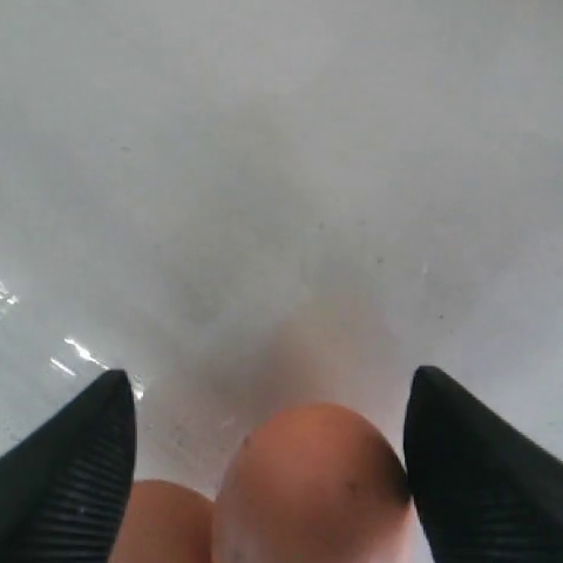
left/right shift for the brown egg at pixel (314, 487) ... 0.3 inches to the right
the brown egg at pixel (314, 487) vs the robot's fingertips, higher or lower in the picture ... lower
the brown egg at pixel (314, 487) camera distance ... 3.9 inches
